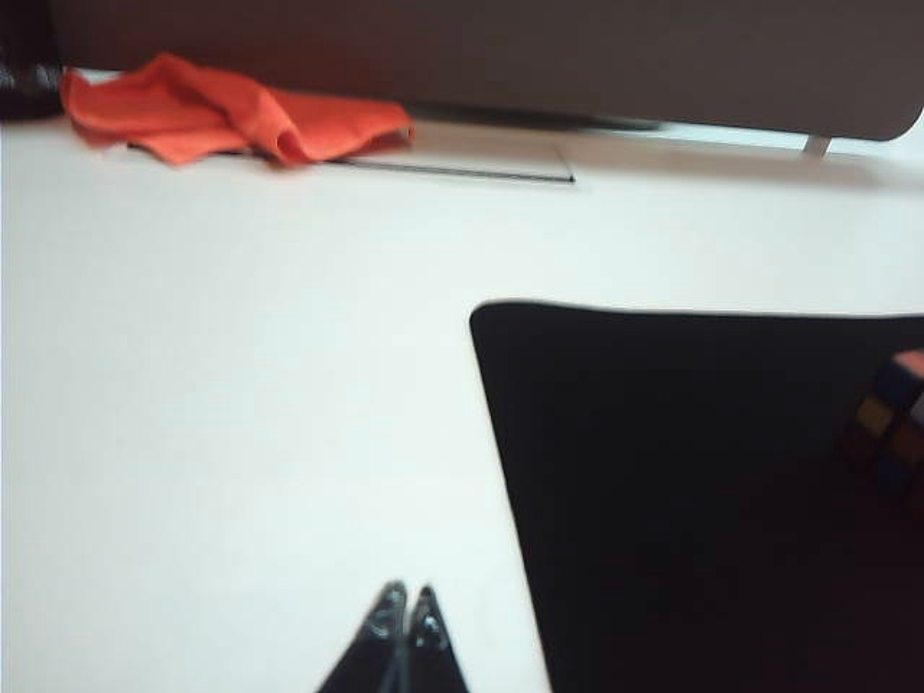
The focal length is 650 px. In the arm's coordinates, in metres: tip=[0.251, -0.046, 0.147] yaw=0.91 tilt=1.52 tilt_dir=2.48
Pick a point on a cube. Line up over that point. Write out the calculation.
Cube: pixel (892, 422)
Where the gripper would land: below the image
Offset right in the image: about 0.206 m
Offset up in the image: about 0.179 m
Image right, in the arm's axes = (cos(yaw), sin(yaw)) = (cos(0.91), sin(0.91)) = (0.614, 0.790)
Image up, in the arm's axes = (-sin(yaw), cos(yaw)) = (-0.790, 0.614)
Move = offset right * image right + offset up * image up = 0.206 * (0.614, 0.790) + 0.179 * (-0.790, 0.614) = (-0.015, 0.273) m
Target = tip + move = (0.251, -0.046) + (-0.015, 0.273) = (0.236, 0.227) m
Length of the move = sqrt((-0.015)^2 + 0.273^2) = 0.273 m
Lined up before the move (within 0.02 m)? 0.273 >= 0.02, so no
